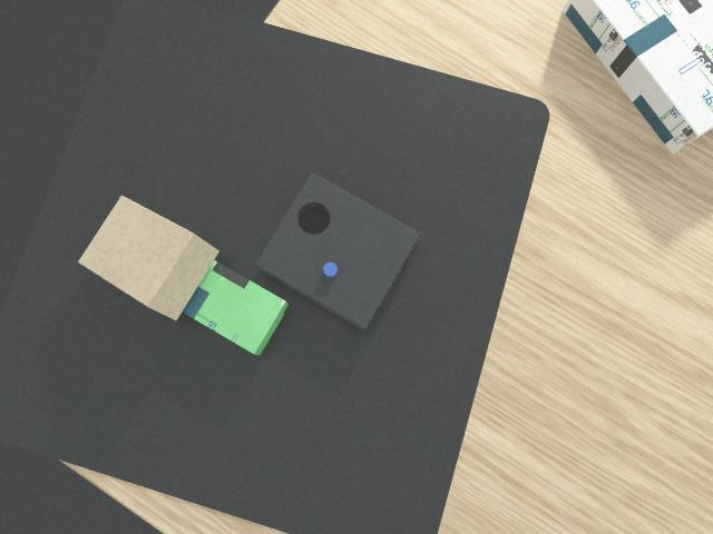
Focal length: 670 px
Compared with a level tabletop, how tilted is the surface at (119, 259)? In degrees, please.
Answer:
24°
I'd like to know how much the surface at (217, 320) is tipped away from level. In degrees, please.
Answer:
0°
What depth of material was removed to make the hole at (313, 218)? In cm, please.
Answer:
1.3 centimeters
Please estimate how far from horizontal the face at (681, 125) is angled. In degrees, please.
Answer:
89°
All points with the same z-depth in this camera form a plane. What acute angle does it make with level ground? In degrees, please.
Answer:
10°
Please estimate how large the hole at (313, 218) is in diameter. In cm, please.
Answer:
2.4 centimeters
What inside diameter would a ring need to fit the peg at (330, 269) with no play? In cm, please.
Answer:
1.0 centimeters
